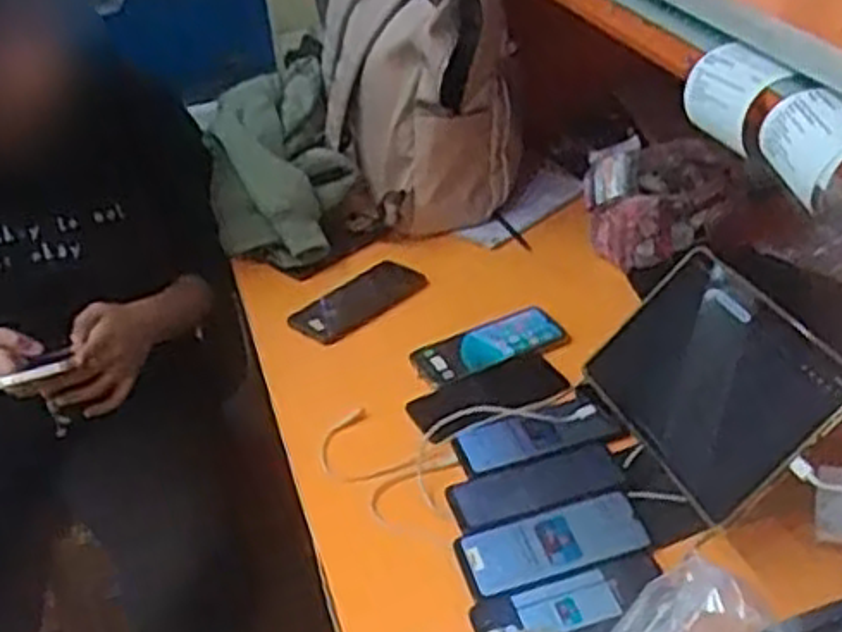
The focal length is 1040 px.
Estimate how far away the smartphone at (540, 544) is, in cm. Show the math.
Edges: (464, 571), (638, 518)
True size across the view ~ 16.0 cm
Size in pixels = sqrt((638 - 464)**2 + (571 - 518)**2) = 182 px
Distance from the camera = focal length * true size / size in pixels = 1040 * 16.0 / 182 = 91.4 cm
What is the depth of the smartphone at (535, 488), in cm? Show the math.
Edges: (453, 513), (616, 463)
True size across the view ~ 15.9 cm
Size in pixels = sqrt((616 - 453)**2 + (513 - 463)**2) = 170 px
Distance from the camera = focal length * true size / size in pixels = 1040 * 15.9 / 170 = 97.3 cm
